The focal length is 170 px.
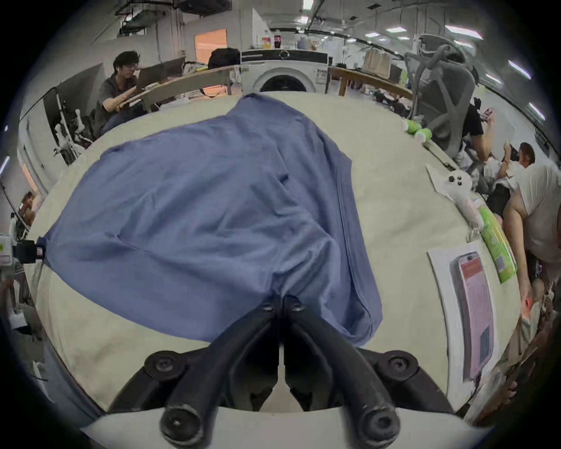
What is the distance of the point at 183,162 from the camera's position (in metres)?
0.222

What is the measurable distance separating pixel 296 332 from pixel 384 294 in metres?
0.093

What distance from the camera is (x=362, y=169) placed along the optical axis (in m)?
0.219

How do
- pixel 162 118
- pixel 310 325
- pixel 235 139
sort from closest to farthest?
pixel 310 325 → pixel 235 139 → pixel 162 118

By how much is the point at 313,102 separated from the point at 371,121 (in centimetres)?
22.5

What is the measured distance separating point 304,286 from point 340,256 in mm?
40

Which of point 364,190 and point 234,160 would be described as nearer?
point 364,190

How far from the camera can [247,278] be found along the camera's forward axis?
0.357ft

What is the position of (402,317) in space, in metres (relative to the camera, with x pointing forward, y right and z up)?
(0.103, 0.105, -0.079)

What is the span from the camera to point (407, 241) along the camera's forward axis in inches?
5.80

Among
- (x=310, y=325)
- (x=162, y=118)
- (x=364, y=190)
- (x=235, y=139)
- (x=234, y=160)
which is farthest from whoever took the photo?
(x=162, y=118)

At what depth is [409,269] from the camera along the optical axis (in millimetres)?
128

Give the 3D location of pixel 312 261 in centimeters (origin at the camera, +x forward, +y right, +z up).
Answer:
(12.0, 2.4, -2.7)

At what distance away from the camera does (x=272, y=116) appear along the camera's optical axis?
0.964 ft

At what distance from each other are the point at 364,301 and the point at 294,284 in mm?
58

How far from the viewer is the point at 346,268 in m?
0.128

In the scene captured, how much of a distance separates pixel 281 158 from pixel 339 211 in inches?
4.32

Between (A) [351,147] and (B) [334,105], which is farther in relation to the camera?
(B) [334,105]

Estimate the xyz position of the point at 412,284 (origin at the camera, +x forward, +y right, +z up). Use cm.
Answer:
(11.9, 12.6, -5.7)

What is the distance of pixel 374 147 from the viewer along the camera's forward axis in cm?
27.3

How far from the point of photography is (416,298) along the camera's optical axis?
11.0 centimetres

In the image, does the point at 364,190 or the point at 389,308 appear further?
the point at 364,190

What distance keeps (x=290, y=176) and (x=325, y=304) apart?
5.71 inches
